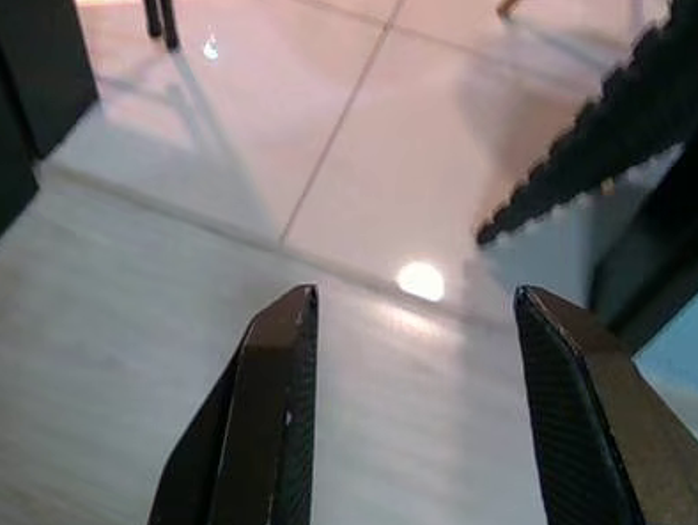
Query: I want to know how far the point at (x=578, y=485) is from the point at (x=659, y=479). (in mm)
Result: 12 mm
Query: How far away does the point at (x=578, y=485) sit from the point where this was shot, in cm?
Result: 8.2 cm
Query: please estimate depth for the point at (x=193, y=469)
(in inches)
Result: 3.0 in
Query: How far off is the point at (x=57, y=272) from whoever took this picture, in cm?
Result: 89.4 cm
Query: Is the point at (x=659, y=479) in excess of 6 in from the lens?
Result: no
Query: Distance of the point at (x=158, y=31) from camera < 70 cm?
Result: no
